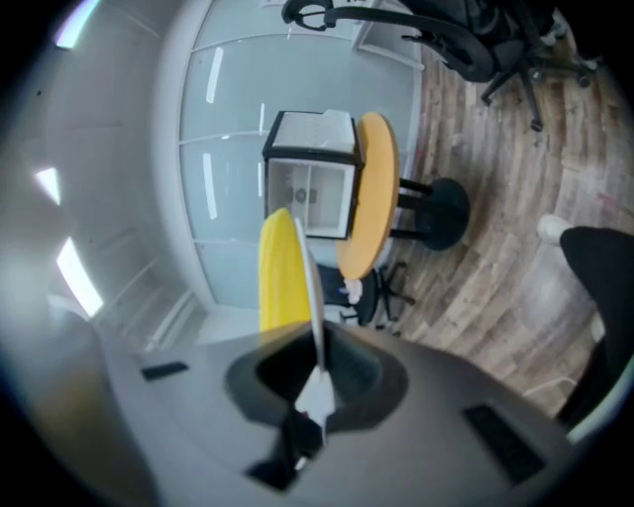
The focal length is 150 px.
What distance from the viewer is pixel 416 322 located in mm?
1088

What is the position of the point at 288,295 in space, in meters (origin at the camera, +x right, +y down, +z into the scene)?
(-0.024, 0.037, 0.116)

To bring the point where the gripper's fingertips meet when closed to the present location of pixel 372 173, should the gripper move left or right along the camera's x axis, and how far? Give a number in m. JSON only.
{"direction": "right", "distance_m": 0.229}

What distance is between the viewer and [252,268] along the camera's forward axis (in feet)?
5.563

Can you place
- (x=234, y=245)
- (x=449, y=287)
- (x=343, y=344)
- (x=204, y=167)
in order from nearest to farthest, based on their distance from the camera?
(x=343, y=344), (x=449, y=287), (x=204, y=167), (x=234, y=245)

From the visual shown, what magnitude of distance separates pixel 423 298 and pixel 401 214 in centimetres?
86.9

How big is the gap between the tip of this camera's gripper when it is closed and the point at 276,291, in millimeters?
35

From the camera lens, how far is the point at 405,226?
1.371 metres

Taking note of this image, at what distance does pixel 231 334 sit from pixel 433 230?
263.2 centimetres

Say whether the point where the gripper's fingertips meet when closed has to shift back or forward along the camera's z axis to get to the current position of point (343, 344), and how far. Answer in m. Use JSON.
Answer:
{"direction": "back", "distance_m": 0.029}

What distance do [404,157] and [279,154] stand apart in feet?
4.225

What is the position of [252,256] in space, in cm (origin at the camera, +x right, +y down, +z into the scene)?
(-76.3, 8.2, 161.9)

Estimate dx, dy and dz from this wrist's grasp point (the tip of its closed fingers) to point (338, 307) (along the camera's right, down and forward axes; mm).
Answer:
(269, 727, 1823)

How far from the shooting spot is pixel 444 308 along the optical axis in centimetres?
83.6

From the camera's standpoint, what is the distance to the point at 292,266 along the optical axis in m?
0.122

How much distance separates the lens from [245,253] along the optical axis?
5.252 feet

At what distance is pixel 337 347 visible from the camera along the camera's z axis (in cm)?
8.3

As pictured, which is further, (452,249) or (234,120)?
(234,120)

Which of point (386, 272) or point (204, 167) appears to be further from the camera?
point (386, 272)

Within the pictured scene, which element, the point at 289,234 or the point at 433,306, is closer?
the point at 289,234

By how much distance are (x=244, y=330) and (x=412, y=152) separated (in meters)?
2.956

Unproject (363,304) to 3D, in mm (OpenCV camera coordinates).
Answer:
(423, 525, 1352)

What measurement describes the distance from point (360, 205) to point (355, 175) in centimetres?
14.8

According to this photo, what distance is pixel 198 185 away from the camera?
3.984ft

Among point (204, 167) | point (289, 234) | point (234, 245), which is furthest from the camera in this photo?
point (234, 245)

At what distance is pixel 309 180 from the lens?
28.59 inches

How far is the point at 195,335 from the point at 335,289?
222.3 centimetres
